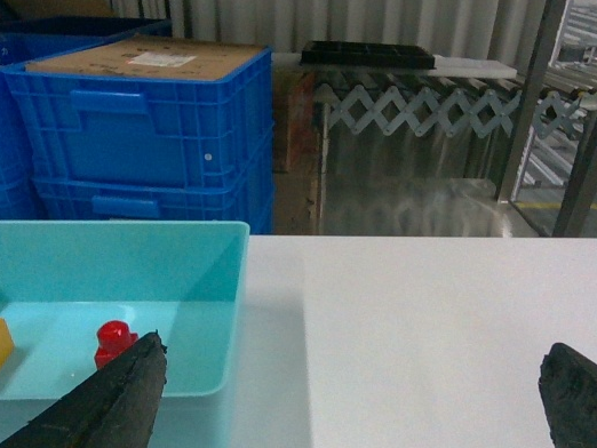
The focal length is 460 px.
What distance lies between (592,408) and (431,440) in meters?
0.331

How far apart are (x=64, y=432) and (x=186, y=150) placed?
63.1 centimetres

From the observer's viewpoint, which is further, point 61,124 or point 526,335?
point 61,124

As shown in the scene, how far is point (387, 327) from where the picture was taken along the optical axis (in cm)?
50.1

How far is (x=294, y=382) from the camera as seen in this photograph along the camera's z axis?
425 mm

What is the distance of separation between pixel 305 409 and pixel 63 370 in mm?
228

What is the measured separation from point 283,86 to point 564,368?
41.66 inches

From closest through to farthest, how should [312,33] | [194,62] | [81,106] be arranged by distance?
[81,106] < [194,62] < [312,33]

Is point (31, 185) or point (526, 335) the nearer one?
point (526, 335)

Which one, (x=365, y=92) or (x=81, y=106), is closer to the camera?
(x=81, y=106)

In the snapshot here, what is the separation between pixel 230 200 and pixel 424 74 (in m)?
1.164

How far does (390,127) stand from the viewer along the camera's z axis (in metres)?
1.573

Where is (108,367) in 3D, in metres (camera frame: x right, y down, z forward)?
(-0.036, 0.027, 0.086)

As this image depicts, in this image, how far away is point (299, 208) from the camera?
1.165 m

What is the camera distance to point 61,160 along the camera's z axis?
2.316 feet

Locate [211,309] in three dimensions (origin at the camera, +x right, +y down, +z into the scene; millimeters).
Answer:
(-97, 96, 510)

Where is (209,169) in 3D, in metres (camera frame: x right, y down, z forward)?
(-0.129, -0.078, 0.683)

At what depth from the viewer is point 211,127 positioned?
25.77 inches

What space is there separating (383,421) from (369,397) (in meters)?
0.028

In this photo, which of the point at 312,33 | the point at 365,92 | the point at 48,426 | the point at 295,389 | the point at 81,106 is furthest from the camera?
the point at 312,33

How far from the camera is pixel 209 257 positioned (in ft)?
1.640

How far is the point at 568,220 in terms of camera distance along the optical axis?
1.044 m

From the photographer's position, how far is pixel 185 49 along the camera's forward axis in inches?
35.95
